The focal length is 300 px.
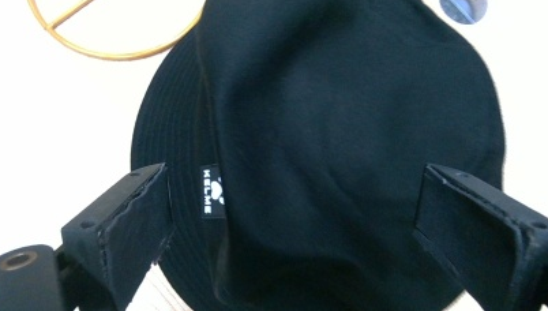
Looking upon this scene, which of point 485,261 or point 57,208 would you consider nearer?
point 485,261

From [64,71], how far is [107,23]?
5.4 cm

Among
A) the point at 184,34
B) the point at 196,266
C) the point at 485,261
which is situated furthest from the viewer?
the point at 184,34

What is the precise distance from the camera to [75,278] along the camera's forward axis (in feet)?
0.210

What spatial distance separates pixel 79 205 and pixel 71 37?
0.141 m

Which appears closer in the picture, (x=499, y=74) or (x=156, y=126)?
(x=156, y=126)

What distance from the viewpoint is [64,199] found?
228mm

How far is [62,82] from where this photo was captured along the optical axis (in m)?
0.241

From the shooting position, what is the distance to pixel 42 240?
0.723 ft

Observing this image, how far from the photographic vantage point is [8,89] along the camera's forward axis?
236 mm

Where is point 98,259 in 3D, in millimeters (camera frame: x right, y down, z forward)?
(-38, 23, 63)

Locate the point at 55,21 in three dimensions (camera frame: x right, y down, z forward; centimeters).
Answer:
(-18.6, -11.4, 24.7)

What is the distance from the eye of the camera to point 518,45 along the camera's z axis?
286 millimetres

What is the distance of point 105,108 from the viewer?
0.241 meters

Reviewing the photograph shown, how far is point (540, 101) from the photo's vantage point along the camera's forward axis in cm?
27.9

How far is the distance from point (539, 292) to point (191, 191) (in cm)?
19.7

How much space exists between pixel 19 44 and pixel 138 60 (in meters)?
0.098

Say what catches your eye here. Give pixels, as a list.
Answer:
- black bucket hat (334,131)
